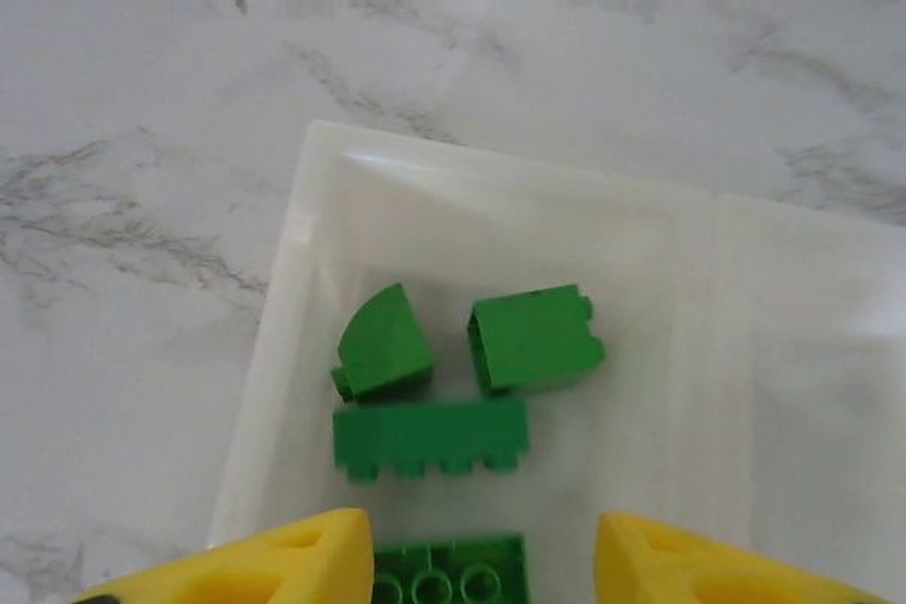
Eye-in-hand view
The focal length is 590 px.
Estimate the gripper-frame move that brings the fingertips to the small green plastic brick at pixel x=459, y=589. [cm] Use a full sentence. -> The gripper-frame move from the fingertips to the small green plastic brick at pixel x=459, y=589 is 0.9 centimetres to the left, 8.9 centimetres down and 6.2 centimetres forward.
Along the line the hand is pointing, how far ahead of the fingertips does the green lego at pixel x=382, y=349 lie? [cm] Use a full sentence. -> Projected onto the approach axis, the distance from the fingertips to the green lego at pixel x=382, y=349 comes to 10.4 centimetres.
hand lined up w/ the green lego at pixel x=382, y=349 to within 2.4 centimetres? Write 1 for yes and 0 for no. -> 0
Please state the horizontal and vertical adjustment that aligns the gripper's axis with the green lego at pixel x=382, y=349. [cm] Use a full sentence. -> The alignment correction needed for the green lego at pixel x=382, y=349 in the gripper frame is 3.5 centimetres to the left and 2.2 centimetres down.
